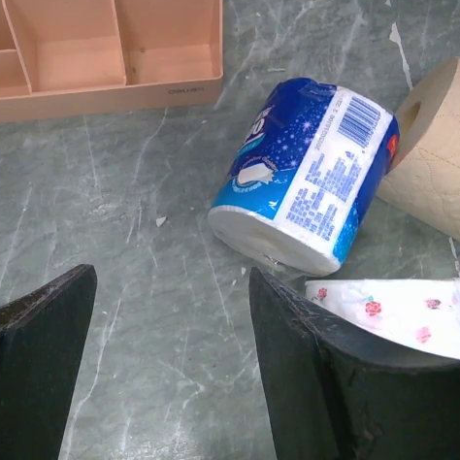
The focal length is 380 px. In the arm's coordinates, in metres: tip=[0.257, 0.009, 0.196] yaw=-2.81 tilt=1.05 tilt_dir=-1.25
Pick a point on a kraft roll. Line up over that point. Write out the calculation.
Kraft roll: pixel (441, 180)
Where the gripper would land: (186, 290)
Error right in the image ≈ 0.178 m
Error up in the image ≈ 0.074 m
Image right, in the arm's axes = (cos(yaw), sin(yaw)) = (cos(-2.81), sin(-2.81)) = (-0.946, -0.326)
Image up, in the arm's axes = (-sin(yaw), cos(yaw)) = (0.326, -0.946)
Move = error right * image right + error up * image up = 0.178 * (-0.946, -0.326) + 0.074 * (0.326, -0.946) = (-0.144, -0.128) m
Target = tip + move = (0.257, 0.009) + (-0.144, -0.128) = (0.113, -0.119) m
Distance to move = sqrt((-0.144)^2 + (-0.128)^2) = 0.193 m
Lined up before the move (within 0.02 m)? 0.193 >= 0.02, so no
